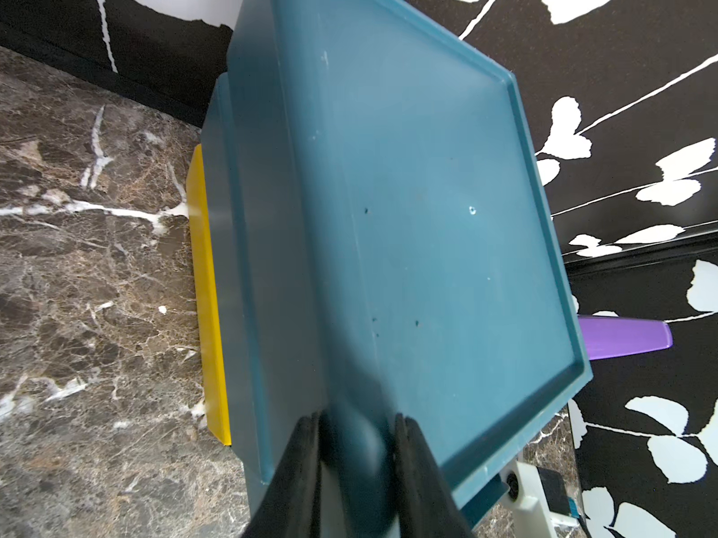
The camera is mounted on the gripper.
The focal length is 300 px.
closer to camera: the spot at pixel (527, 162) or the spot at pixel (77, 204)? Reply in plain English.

the spot at pixel (527, 162)

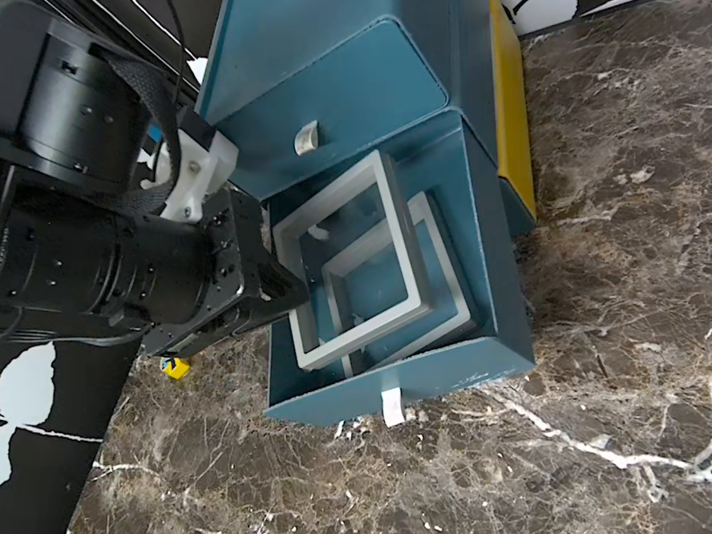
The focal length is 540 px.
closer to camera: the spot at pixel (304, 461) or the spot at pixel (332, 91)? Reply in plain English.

the spot at pixel (332, 91)

